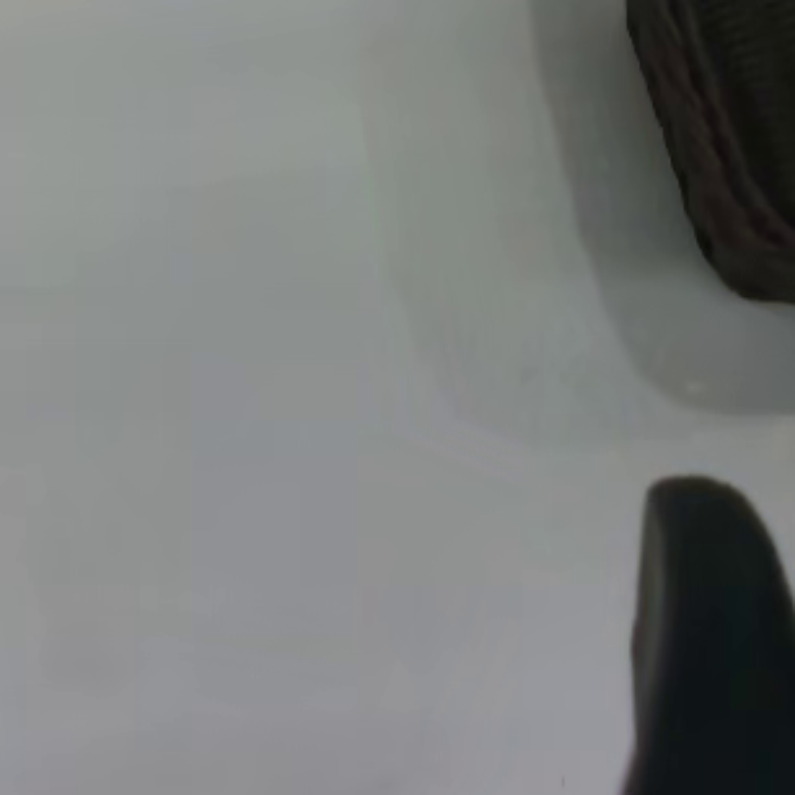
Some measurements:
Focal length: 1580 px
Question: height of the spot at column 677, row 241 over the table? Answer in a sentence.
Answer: The spot at column 677, row 241 is 0.0 cm above the table.

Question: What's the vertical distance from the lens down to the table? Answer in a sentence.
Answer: The camera is 48.5 cm above the table.

